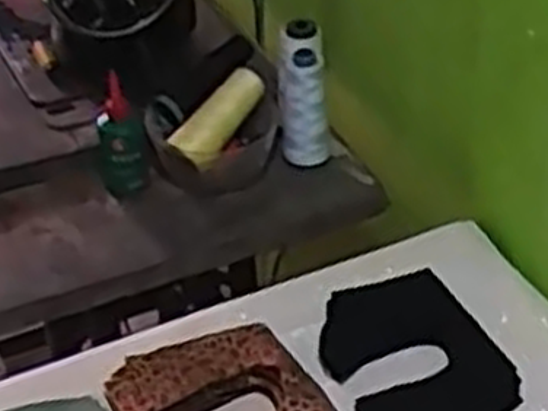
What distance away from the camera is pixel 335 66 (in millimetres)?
1115

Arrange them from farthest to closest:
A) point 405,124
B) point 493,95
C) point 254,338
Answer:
point 405,124, point 493,95, point 254,338

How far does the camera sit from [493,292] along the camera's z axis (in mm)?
919

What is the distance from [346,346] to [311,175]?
260mm

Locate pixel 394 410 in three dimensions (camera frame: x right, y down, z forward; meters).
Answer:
(0.090, 0.154, 0.842)

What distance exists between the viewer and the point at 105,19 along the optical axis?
1113mm

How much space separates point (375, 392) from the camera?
0.849 m

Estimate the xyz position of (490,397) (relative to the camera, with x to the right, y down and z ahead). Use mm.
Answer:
(163, 144, 843)

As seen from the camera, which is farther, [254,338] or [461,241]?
[461,241]

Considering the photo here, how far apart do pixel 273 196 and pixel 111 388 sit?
31.2 centimetres

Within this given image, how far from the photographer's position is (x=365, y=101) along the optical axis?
1.100 m

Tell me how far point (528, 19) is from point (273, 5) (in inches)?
17.56

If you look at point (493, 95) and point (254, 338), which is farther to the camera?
point (493, 95)

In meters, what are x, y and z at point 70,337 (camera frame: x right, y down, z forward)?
(-0.176, 0.115, 0.988)

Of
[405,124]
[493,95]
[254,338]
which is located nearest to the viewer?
[254,338]

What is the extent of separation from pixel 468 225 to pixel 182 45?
13.75 inches

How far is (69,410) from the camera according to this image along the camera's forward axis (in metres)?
0.823

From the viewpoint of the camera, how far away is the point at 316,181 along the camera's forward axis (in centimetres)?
110.5

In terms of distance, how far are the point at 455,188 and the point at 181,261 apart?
0.853 feet

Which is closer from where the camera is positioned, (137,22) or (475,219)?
(475,219)

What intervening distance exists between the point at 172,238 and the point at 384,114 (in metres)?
0.234

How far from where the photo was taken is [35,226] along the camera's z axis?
1057mm

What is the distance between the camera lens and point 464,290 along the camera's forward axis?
919mm
